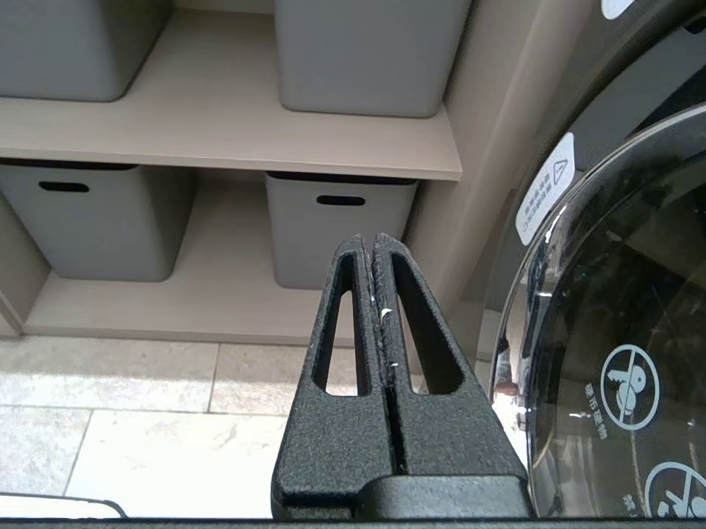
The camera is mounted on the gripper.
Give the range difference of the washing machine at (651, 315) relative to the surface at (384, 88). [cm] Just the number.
-35.6
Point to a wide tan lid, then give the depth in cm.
not in the image
